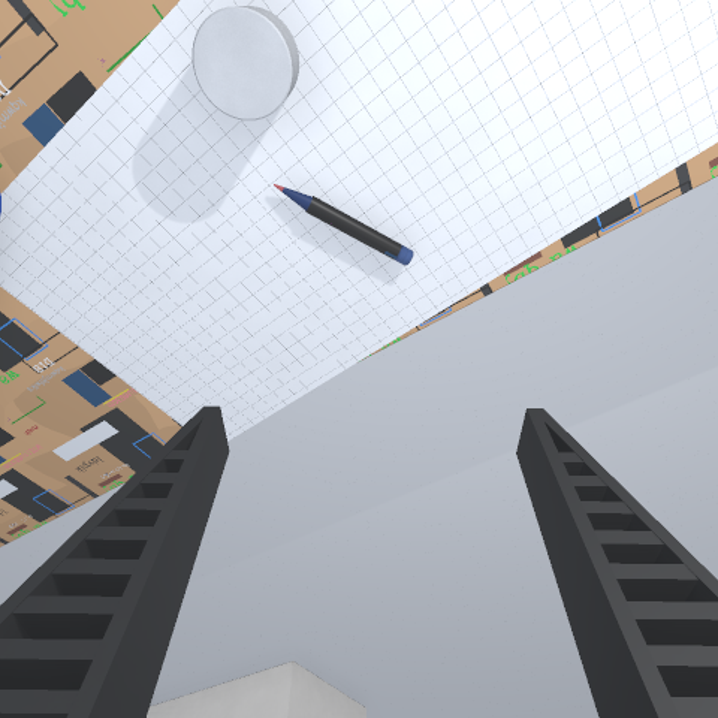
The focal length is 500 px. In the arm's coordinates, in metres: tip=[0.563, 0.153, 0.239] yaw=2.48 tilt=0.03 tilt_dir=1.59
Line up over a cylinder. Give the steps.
Cylinder: pixel (246, 62)
Where the gripper would land: (364, 144)
Offset right in the image ≈ -0.069 m
Offset up in the image ≈ 0.054 m
Image right, in the arm's axes = (cos(yaw), sin(yaw)) = (cos(2.48), sin(2.48)) = (-0.789, 0.614)
Image up, in the arm's axes = (-sin(yaw), cos(yaw)) = (-0.614, -0.789)
Move = offset right · image right + offset up · image up = -0.069 · (-0.789, 0.614) + 0.054 · (-0.614, -0.789) = (0.021, -0.085) m
Target = tip + move = (0.563, 0.153) + (0.021, -0.085) = (0.584, 0.068) m
Length of the move = √(0.021² + (-0.085)²) = 0.088 m
Lined up before the move (within 0.02 m)? 0.088 ≥ 0.02, so no
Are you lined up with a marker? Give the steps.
Marker: pixel (350, 226)
Where the gripper would land: (364, 144)
Offset right in the image ≈ -0.011 m
Offset up in the image ≈ -0.056 m
Image right, in the arm's axes = (cos(yaw), sin(yaw)) = (cos(2.48), sin(2.48)) = (-0.789, 0.614)
Image up, in the arm's axes = (-sin(yaw), cos(yaw)) = (-0.614, -0.789)
Move = offset right · image right + offset up · image up = -0.011 · (-0.789, 0.614) + (-0.056) · (-0.614, -0.789) = (0.043, 0.037) m
Target = tip + move = (0.563, 0.153) + (0.043, 0.037) = (0.606, 0.190) m
Length of the move = √(0.043² + 0.037²) = 0.057 m
Lined up (within 0.02 m)? 0.057 ≥ 0.02, so no
